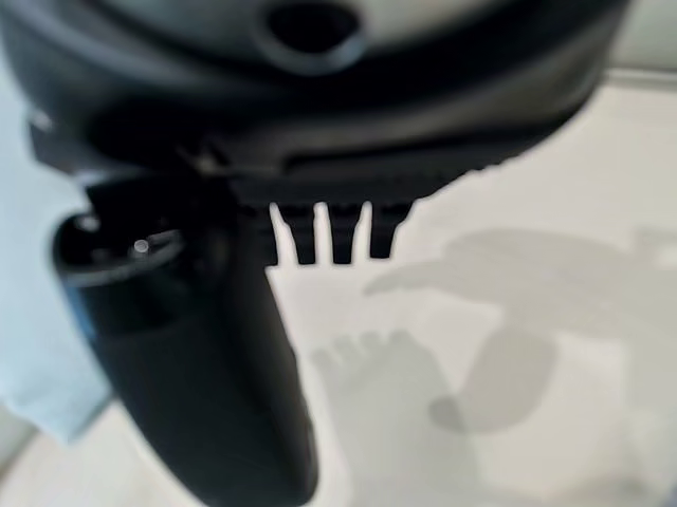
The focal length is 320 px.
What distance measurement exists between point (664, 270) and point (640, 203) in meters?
0.049

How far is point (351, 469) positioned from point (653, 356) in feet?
0.694

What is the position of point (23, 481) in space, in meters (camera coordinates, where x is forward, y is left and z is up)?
(0.510, 0.517, -0.357)

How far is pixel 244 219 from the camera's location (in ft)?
0.212

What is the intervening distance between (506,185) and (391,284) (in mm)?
126

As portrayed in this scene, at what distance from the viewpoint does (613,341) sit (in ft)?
0.632

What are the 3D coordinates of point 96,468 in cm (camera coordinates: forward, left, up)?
(42.3, 32.2, -27.3)

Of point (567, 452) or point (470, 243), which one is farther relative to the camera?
point (470, 243)

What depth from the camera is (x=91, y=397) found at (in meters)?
0.399

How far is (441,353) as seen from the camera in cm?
24.4

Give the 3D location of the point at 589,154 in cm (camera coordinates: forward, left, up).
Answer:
(24.0, -18.9, 8.2)

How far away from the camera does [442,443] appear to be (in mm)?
222

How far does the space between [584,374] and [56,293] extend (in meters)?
0.490

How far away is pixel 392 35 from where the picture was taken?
0.154 feet

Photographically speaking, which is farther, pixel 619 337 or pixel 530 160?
pixel 530 160

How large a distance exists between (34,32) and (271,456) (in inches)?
3.35

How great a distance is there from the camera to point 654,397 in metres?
0.174

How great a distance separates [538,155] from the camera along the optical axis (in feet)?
0.855

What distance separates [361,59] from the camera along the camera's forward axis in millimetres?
47

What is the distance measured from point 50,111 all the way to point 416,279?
0.849 feet

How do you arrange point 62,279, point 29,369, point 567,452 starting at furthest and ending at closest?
point 29,369
point 567,452
point 62,279

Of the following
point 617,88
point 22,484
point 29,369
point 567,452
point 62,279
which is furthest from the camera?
point 22,484

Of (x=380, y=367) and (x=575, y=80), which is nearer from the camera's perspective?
(x=575, y=80)
